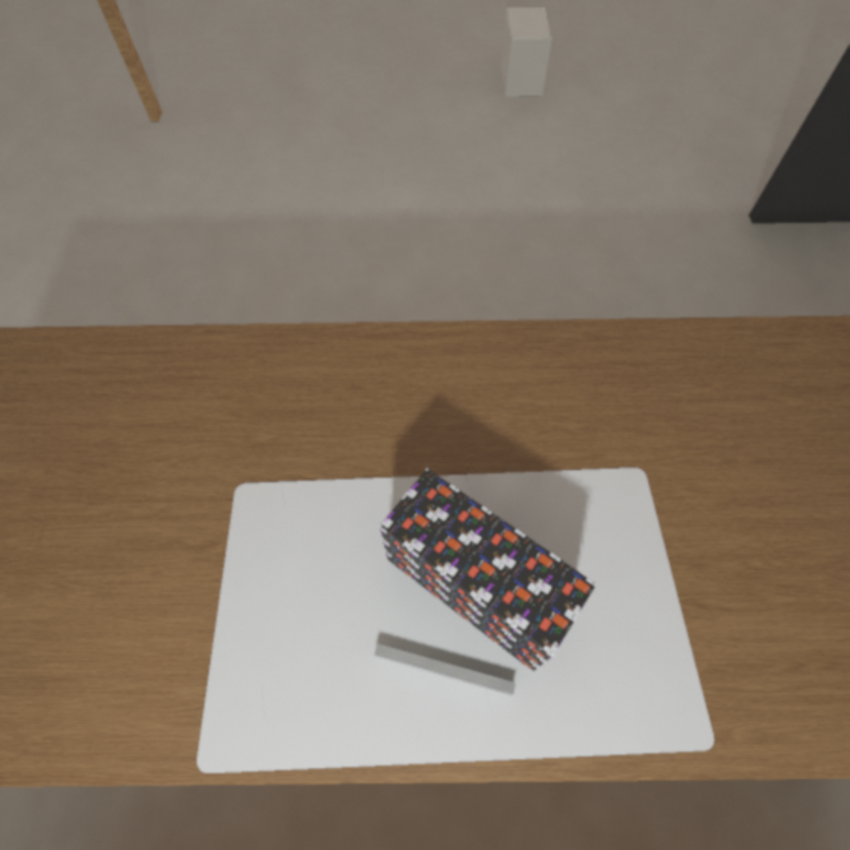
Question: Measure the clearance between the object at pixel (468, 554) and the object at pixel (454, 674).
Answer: 2.9 centimetres

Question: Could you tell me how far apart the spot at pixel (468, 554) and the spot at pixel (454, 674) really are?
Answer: 18.2 centimetres

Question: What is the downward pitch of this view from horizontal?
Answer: 60°

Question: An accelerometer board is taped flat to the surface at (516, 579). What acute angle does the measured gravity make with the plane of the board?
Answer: 90°

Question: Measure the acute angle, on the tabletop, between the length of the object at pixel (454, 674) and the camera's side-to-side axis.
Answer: 15°

